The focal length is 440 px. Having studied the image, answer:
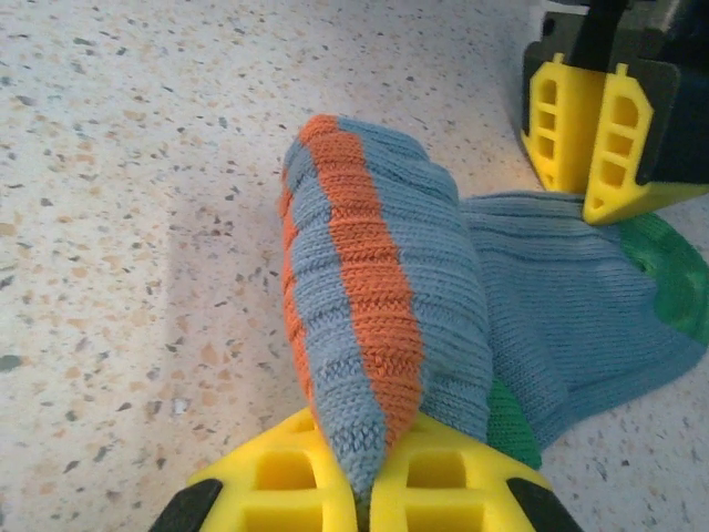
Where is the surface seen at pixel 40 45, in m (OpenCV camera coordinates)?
(-0.093, -0.066, 0.127)

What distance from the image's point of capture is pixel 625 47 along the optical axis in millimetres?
134

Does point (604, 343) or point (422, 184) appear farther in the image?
point (604, 343)

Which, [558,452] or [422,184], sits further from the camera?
[558,452]

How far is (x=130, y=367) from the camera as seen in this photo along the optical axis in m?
0.10

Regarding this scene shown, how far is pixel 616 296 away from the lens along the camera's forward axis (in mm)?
165

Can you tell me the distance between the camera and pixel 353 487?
0.200 feet

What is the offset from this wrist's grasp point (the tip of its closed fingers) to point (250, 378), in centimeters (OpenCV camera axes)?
(-2.8, -0.7, 1.6)

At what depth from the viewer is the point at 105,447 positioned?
0.09m

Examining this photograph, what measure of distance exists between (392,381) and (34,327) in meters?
0.08

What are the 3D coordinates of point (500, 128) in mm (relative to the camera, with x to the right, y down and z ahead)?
(68, -67, 204)

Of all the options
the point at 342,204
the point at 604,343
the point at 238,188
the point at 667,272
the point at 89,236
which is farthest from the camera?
the point at 667,272

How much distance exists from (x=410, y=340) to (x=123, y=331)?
0.229 feet

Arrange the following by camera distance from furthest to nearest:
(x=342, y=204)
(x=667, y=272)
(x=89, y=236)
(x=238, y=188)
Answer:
(x=667, y=272) → (x=238, y=188) → (x=89, y=236) → (x=342, y=204)

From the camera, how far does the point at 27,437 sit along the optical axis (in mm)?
87

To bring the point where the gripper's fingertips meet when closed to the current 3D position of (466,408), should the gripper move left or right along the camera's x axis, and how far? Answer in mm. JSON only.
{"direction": "right", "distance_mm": 20}

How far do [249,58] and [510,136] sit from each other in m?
0.12

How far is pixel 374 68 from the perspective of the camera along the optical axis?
0.19 metres

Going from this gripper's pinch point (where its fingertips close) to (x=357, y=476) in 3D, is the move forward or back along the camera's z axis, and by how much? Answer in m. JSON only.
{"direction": "back", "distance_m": 0.030}

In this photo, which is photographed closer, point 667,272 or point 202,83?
point 202,83

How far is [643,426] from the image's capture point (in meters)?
0.15

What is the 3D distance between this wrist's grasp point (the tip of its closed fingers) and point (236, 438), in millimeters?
31

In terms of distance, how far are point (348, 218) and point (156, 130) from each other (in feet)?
0.26

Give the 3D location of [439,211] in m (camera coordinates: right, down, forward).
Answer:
(0.018, -0.013, 0.092)

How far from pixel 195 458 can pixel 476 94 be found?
0.19 metres

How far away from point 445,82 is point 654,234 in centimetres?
11.4

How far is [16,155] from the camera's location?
11.0 centimetres
